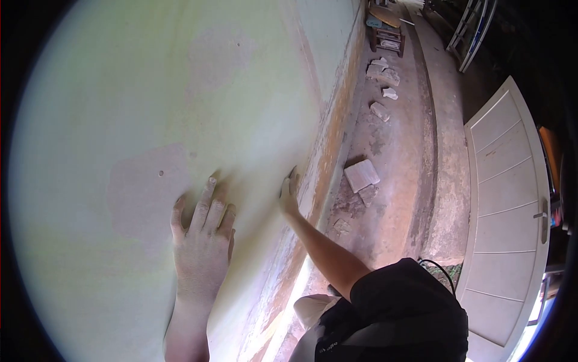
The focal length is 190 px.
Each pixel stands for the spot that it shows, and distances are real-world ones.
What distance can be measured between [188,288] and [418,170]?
5.652 feet

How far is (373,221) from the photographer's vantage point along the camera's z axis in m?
1.301

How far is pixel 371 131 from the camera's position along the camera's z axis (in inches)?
59.67

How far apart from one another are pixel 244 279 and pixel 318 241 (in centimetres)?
24.4

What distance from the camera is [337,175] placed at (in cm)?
146.7

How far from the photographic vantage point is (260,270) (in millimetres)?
573

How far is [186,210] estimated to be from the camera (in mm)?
232

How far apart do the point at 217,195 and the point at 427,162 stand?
176.5 cm

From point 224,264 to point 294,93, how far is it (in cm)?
43.9

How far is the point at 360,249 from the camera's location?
1286mm

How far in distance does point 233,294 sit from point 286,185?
0.355 metres

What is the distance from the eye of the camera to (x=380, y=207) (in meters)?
1.313

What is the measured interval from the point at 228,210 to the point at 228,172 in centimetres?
6.7

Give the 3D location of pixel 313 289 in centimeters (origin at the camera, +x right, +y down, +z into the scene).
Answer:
(15.9, 79.0, 127.4)

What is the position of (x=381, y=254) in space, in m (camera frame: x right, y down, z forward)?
(0.677, 0.520, 1.233)

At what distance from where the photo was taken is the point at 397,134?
4.813 feet

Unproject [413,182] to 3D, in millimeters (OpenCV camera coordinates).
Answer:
(1012, -40, 1308)

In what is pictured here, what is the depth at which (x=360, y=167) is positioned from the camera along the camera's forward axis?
135.3 cm
